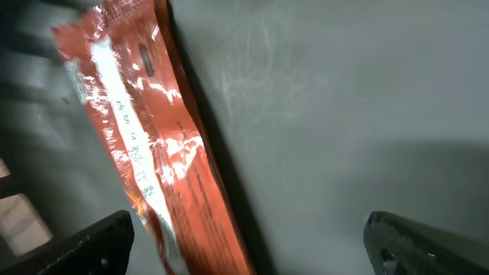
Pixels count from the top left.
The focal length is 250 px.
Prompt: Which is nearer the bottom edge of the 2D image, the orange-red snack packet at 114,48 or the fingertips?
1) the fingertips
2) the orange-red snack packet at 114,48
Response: 1)

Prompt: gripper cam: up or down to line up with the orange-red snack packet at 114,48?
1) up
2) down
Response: 1)

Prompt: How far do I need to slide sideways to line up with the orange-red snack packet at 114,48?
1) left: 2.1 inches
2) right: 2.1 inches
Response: 1)

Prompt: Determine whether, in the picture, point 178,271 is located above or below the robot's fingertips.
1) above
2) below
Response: 2)

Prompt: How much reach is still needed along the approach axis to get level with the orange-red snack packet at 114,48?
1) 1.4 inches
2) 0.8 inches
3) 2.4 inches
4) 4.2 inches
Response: 1)

